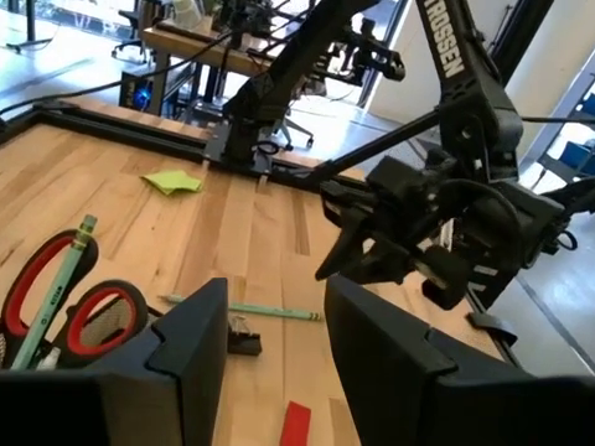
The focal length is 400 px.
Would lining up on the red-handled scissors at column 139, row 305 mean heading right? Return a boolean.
false

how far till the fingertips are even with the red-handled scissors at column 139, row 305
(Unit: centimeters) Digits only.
9.4

